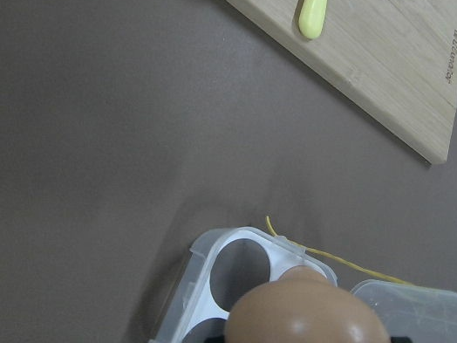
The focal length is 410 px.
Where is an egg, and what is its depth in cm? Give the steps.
Pixel: (297, 308)
Edge pixels: (235, 304), (366, 304)
Size in pixels = 366 − 235 = 131 px
Physical size ≈ 5.0 cm
Distance from the camera = focal length × physical size ÷ size in pixels = 410 × 5.0 ÷ 131 = 15.6 cm
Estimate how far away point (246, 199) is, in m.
0.28
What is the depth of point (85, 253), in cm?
22.1
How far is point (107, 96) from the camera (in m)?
0.24
